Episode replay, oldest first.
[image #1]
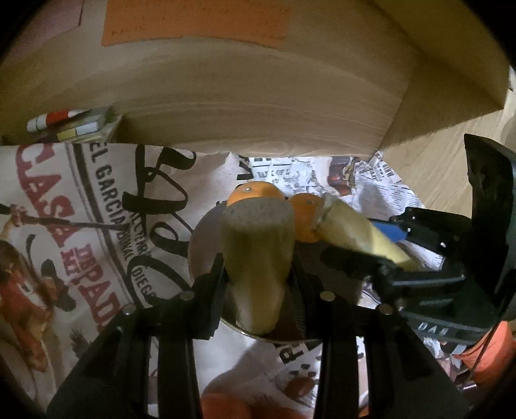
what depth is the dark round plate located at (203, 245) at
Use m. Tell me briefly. That's 0.199 m.
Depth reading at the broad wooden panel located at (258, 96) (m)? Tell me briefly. Close to 0.227 m.
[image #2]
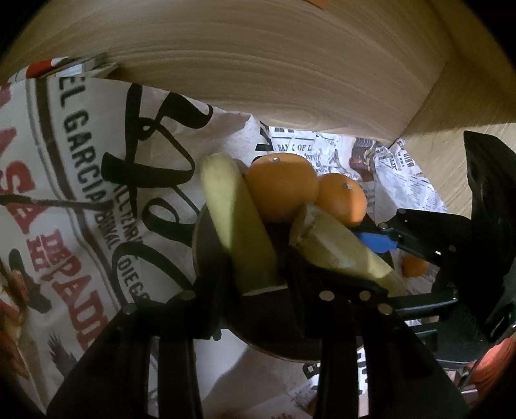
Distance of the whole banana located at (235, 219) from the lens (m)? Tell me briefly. Its depth is about 0.127 m.
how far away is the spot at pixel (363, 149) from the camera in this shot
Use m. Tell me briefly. Roughly 0.326 m.
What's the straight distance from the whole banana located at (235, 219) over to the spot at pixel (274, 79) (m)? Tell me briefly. Straight line: 0.162 m.
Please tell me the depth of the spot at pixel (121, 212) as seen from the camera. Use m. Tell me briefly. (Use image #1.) The spot at pixel (121, 212) sits about 0.131 m away.
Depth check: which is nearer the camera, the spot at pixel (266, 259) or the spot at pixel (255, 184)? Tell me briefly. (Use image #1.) Closer: the spot at pixel (266, 259)
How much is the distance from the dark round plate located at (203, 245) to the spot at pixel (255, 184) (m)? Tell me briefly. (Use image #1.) Around 0.085 m.
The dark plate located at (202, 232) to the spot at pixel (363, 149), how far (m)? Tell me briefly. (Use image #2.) Approximately 0.327 m.
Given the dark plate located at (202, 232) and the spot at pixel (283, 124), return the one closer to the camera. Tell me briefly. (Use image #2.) The dark plate located at (202, 232), by the look of it.
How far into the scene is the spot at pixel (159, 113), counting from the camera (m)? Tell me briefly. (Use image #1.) Approximately 0.191 m.
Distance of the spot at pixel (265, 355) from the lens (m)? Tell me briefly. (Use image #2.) Roughly 0.118 m from the viewpoint.
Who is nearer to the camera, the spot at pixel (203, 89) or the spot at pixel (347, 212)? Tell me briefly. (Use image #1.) That would be the spot at pixel (347, 212).
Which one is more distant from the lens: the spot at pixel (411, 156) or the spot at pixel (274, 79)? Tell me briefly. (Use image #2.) Looks like the spot at pixel (411, 156).
